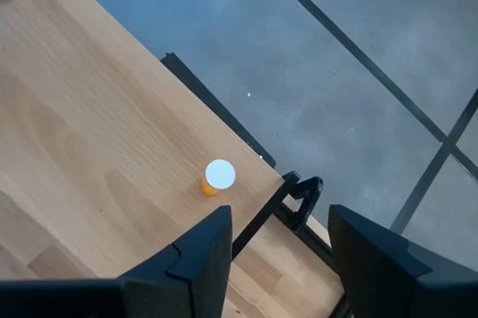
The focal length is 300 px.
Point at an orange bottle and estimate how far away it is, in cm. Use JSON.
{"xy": [219, 177], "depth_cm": 25.8}
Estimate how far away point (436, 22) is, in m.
2.061
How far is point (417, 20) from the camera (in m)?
2.010
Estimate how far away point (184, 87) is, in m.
0.339
